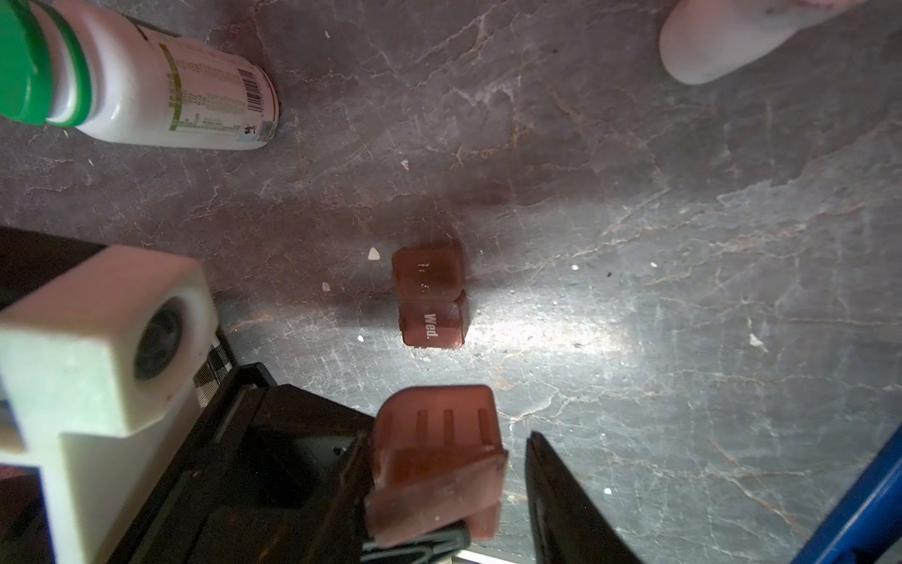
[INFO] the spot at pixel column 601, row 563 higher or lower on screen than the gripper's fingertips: lower
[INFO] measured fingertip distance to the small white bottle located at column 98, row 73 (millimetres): 183
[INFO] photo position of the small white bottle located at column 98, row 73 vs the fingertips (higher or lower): higher
